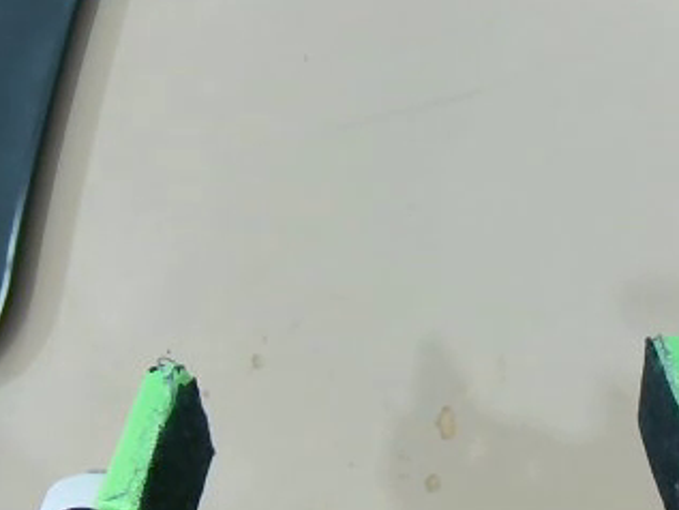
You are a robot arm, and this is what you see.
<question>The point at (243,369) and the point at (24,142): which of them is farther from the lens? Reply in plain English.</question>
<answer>Comparing the point at (243,369) with the point at (24,142), the object at greater depth is the point at (24,142).</answer>
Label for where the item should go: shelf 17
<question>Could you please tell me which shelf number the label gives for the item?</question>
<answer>Shelf 17</answer>
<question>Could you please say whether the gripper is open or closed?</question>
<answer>Open</answer>
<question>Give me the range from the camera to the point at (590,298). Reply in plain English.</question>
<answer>Judging by eye, the point at (590,298) is 25 cm from the camera.</answer>
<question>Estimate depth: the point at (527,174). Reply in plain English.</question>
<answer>From the viewpoint of this photo, the point at (527,174) is 27 cm away.</answer>
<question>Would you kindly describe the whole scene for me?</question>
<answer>The photo looks down on a pale, mostly bare surface with a few brownish spots and some soft shadows. Green and black gripper fingers reach in at the lower left and right, and part of a dark object with a rounded corner shows at the upper left.</answer>
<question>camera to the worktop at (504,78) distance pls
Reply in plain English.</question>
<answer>Seen from the camera, the worktop at (504,78) lies at a depth of 27 cm.</answer>
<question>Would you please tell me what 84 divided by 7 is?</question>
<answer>12</answer>
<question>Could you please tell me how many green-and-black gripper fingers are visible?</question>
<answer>Two</answer>
